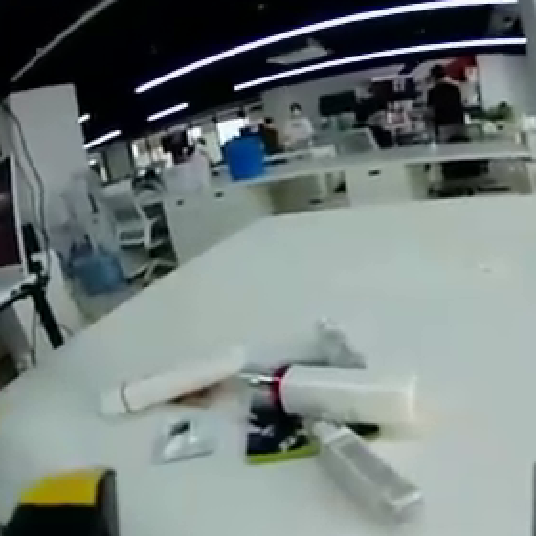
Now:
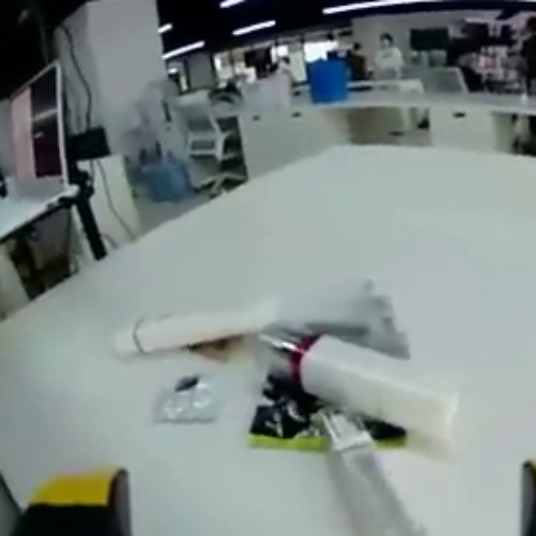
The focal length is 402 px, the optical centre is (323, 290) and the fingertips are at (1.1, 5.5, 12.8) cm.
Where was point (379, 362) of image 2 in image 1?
[345, 375]
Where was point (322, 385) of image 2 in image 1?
[301, 403]
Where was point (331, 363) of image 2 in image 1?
[305, 383]
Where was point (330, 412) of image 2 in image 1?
[312, 422]
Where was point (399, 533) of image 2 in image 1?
[393, 491]
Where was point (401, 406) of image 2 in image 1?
[370, 406]
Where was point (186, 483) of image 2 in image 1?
[197, 504]
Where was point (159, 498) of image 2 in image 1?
[170, 521]
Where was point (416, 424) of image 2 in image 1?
[385, 417]
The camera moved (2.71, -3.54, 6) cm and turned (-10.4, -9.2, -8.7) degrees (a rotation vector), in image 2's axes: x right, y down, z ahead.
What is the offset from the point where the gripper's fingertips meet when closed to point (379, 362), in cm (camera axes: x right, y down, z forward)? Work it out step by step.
Same point in image 1: (345, 375)
Lens distortion: small
With the camera's turn undone = (345, 375) rotated by (10.4, 9.2, 8.7) degrees = (402, 309)
Disparity in y = 309 − 362 = -53 px
Pixels from centre = 309 − 290 = 19 px
Depth = (focal length × move down − pixels from centre × move ahead) / disparity = (402 × (-3.54) − 19 × 6) / (-53) = (-1423.08 − 114) / (-53) = -1537.08 / (-53) = 29.0 cm
Right of the camera = (x − centre x) × depth / focal length = (379 − 323) × 29.0 / 402 = 4.0 cm
Down from the camera = (y − centre y) × depth / focal length = (362 − 290) × 29.0 / 402 = 5.2 cm
Offset = (right, down, depth) − fingertips = (4.0, 5.2, 29.0) − (1.1, 5.5, 12.8) = (2.9, -0.3, 16.2) cm
Between the fingers? no
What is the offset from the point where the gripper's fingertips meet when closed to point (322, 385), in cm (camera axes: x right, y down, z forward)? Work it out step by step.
Same point in image 1: (301, 403)
Lens distortion: small
With the camera's turn undone = (301, 403) rotated by (10.4, 9.2, 8.7) degrees = (354, 328)
Disparity in y = 328 − 385 = -57 px
Pixels from centre = 328 − 290 = 38 px
Depth = (focal length × move down − pixels from centre × move ahead) / disparity = (402 × (-3.54) − 38 × 6) / (-57) = (-1423.08 − 228) / (-57) = -1651.08 / (-57) = 29.0 cm
Right of the camera ≈ -0.1 cm
Down from the camera ≈ 7.0 cm
Offset = (right, down, depth) − fingertips = (-0.1, 7.0, 29.0) − (1.1, 5.5, 12.8) = (-1.2, 1.5, 16.2) cm
Between the fingers? no
